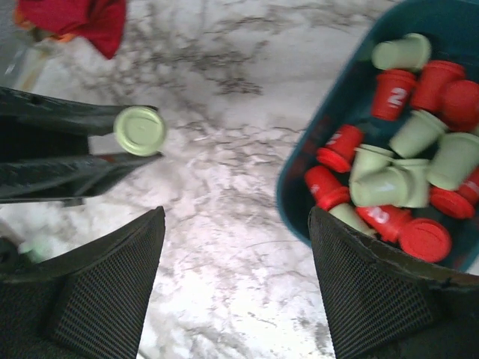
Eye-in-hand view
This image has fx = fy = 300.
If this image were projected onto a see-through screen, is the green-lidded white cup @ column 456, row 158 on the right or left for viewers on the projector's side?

Right

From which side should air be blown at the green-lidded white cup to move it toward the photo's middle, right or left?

Right

